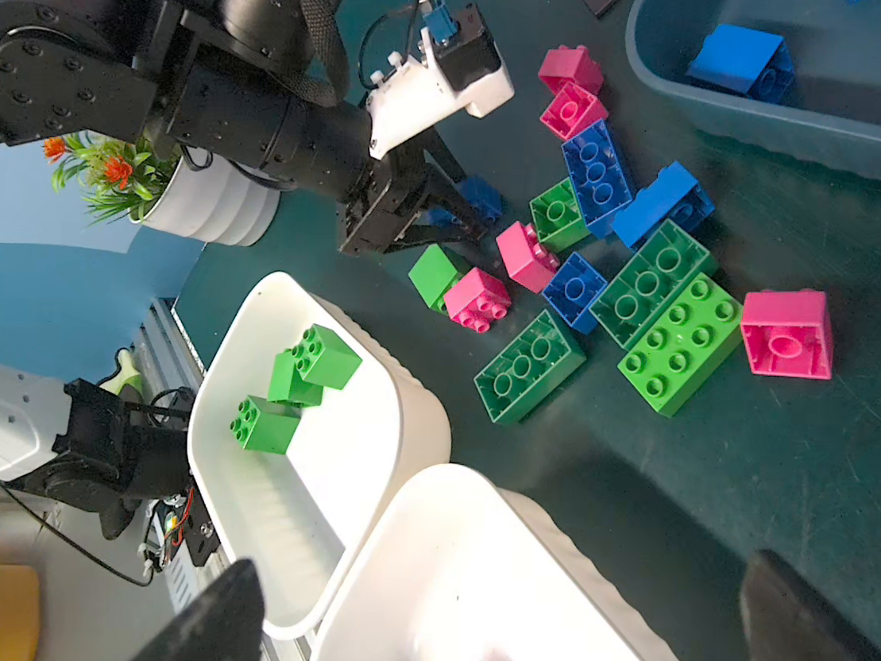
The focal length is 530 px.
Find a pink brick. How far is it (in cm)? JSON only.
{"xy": [531, 265], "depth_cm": 32.9}
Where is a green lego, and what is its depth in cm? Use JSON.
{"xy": [537, 361], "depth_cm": 31.9}
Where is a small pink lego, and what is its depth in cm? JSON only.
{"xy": [786, 322], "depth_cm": 22.6}
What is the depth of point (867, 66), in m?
0.269
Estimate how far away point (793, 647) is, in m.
0.080
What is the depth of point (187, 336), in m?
0.674
